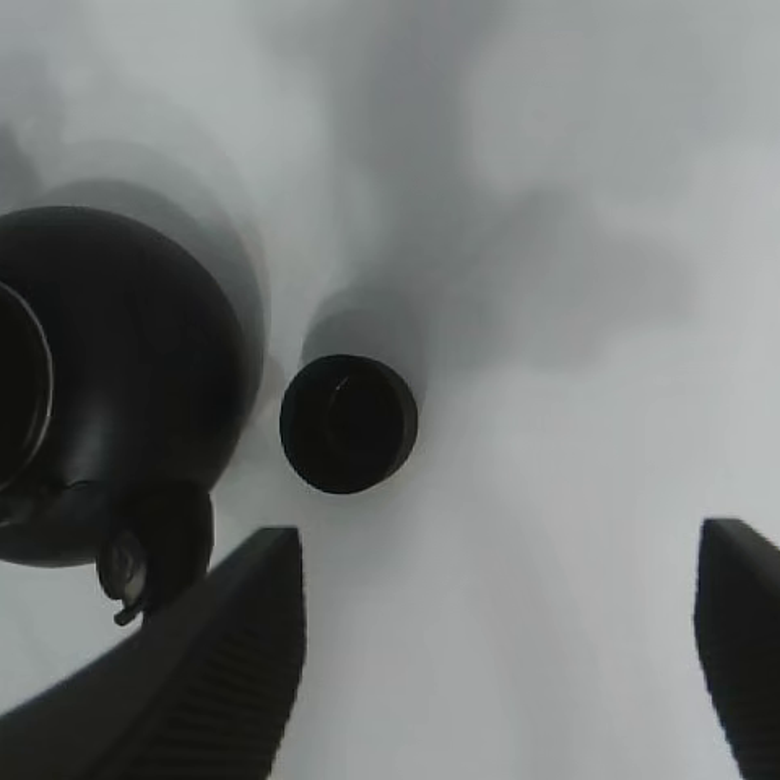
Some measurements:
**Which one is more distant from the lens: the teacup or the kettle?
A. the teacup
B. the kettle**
A

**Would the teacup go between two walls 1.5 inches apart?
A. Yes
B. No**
B

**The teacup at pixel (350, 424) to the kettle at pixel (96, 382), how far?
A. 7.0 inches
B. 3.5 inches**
B

